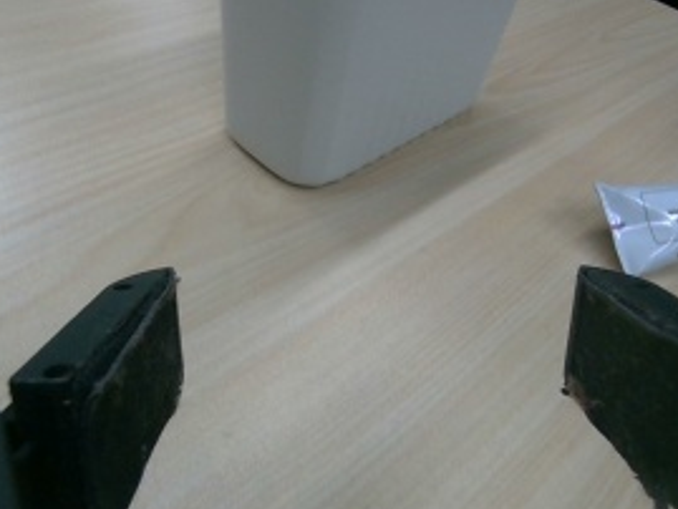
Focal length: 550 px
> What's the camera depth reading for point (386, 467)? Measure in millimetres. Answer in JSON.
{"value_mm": 168}
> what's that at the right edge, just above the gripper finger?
a shiny silvery-white packet or tube end
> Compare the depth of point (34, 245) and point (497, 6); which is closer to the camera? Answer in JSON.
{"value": "point (34, 245)"}
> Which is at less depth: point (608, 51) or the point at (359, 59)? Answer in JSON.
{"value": "point at (359, 59)"}
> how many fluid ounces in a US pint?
16 fluid ounces
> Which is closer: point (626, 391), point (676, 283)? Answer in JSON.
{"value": "point (626, 391)"}
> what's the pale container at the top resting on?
It's resting on a light wood-grain surface.
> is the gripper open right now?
Yes, the two jaws are spread apart.
